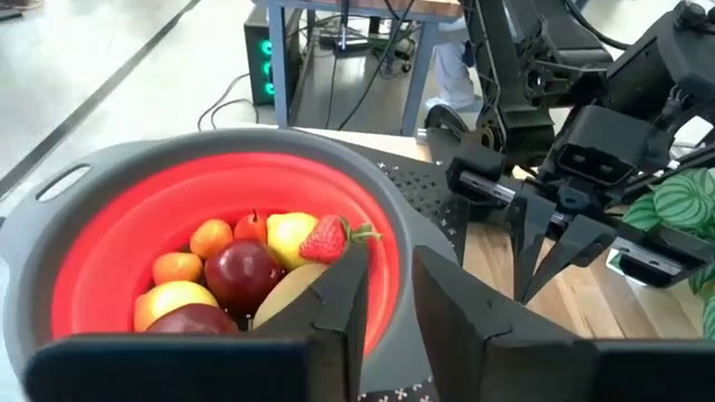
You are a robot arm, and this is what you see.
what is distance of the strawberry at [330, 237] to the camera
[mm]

223 mm

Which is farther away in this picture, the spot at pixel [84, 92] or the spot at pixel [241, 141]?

the spot at pixel [84, 92]

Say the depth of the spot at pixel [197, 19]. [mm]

2883 mm

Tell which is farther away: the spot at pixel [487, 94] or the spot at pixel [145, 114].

the spot at pixel [145, 114]

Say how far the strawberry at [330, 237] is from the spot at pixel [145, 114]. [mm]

2161 mm

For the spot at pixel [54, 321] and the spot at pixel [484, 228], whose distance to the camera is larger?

the spot at pixel [484, 228]

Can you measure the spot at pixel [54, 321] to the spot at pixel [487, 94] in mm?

448 mm

